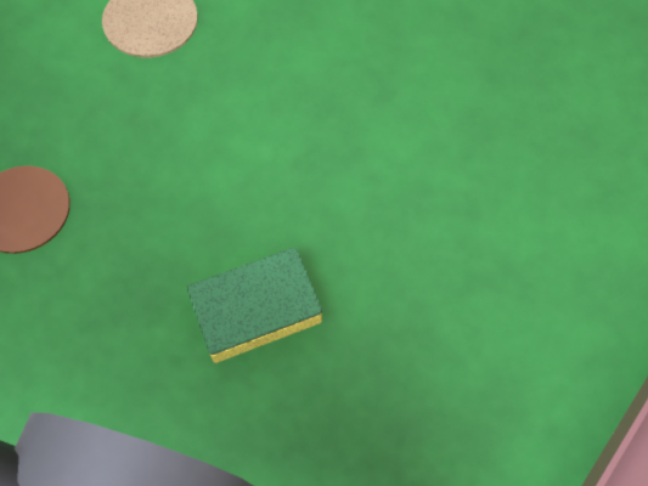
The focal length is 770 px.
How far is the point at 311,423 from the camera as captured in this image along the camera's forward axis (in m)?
0.66

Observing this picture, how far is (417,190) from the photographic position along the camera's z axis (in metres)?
0.75

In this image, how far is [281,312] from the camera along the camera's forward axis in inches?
26.35

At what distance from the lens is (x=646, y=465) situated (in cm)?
64.4

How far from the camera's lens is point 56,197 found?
74.4 centimetres

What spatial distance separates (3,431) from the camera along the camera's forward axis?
0.66 metres

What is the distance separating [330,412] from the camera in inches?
26.21

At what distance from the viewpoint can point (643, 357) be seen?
68.5 centimetres

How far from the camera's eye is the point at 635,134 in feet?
2.56

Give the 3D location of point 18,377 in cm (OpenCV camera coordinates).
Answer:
(-26.1, 11.5, 67.8)

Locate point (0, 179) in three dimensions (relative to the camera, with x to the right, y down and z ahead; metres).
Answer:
(-0.309, -0.061, 0.751)
